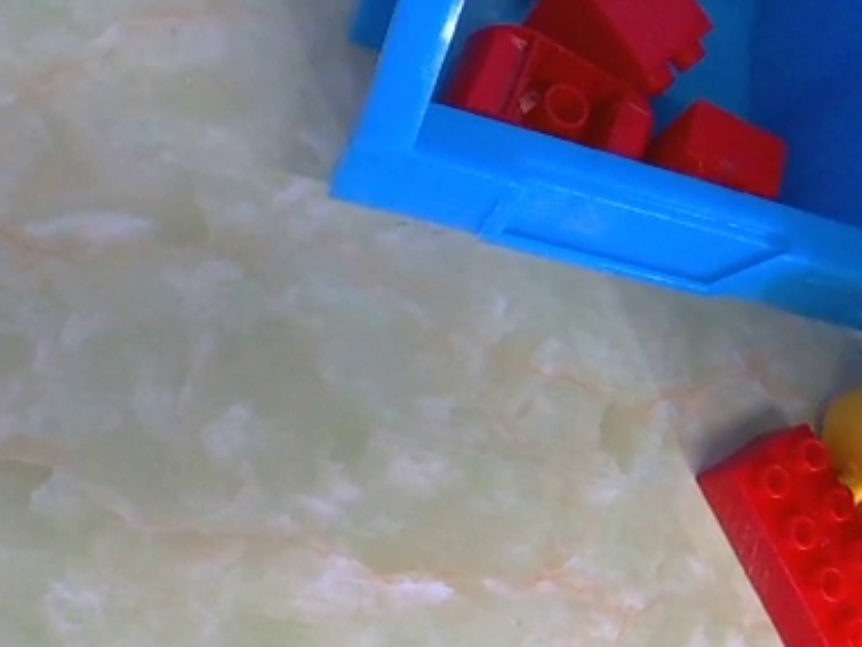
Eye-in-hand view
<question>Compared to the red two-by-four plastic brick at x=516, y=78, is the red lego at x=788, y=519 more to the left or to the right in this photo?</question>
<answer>right</answer>
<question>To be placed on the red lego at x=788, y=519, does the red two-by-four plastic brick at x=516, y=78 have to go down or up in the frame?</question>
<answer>down</answer>
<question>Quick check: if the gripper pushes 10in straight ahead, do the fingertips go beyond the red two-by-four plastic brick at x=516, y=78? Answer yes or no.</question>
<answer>yes</answer>
